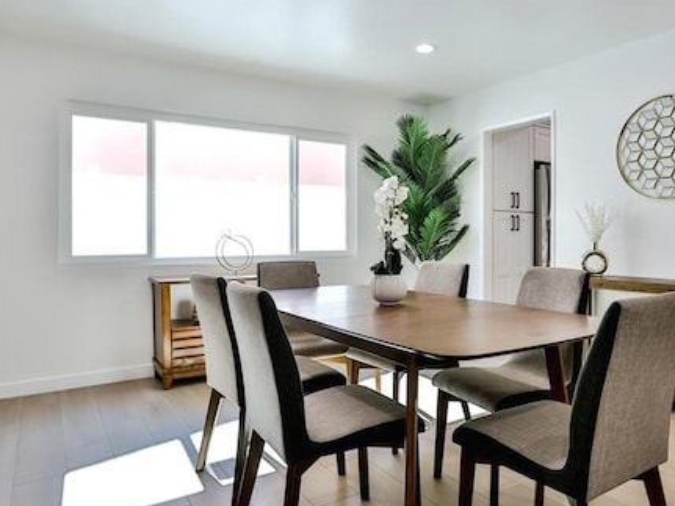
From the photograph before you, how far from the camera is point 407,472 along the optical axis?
151cm

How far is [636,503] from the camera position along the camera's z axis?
1.91m

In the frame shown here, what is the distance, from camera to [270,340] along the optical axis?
149cm

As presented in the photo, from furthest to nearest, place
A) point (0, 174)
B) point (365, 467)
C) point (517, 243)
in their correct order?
1. point (517, 243)
2. point (0, 174)
3. point (365, 467)

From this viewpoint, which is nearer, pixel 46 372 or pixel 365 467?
pixel 365 467

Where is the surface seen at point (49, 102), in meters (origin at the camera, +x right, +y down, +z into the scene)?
(-1.91, -1.01, 3.82)

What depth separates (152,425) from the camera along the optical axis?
10.0ft

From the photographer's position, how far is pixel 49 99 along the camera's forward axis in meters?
3.82

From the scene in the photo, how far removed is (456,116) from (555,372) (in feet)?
11.5

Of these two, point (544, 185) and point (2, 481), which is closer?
point (2, 481)

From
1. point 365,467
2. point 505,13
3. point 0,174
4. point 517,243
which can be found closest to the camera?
point 365,467

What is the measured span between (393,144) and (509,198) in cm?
123

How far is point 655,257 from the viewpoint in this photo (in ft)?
10.6

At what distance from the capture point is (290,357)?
151cm

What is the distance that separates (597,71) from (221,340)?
3216mm

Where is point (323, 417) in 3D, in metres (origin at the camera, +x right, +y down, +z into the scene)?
(-0.04, 0.52, 1.71)

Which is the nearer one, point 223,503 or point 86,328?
point 223,503

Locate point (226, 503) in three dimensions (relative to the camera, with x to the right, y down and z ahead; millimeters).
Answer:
(-419, 966, 2111)

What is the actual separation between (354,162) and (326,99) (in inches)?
23.9

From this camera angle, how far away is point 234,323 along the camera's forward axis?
1775 millimetres

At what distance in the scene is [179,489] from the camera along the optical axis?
2.25 m

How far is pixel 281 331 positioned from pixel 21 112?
3.15m

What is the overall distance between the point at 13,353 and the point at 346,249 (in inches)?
101
